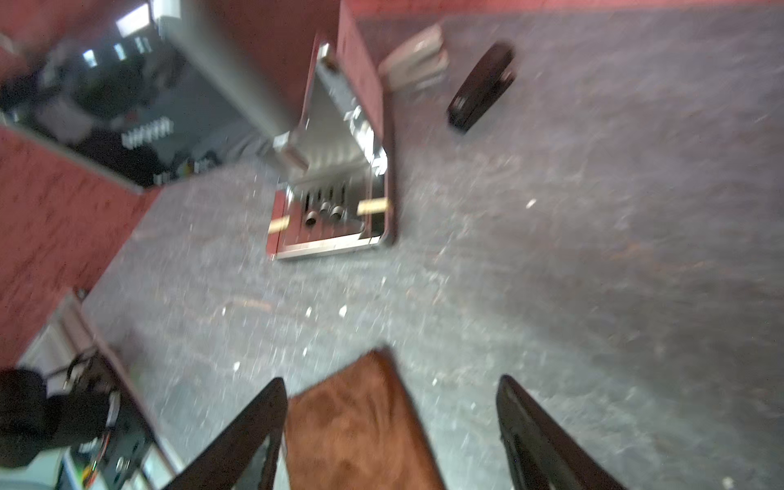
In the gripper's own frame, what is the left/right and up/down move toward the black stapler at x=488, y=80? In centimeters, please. Go 12.0 cm right and 10.1 cm up.
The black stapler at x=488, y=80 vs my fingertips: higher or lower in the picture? The black stapler at x=488, y=80 is higher in the picture.
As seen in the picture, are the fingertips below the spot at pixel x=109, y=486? No.
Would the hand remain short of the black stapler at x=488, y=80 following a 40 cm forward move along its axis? No
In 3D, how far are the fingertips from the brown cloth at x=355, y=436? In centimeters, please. Close to 22.0 cm.
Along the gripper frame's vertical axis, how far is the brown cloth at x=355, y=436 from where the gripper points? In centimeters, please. It's 19.4 cm down in the gripper's frame.
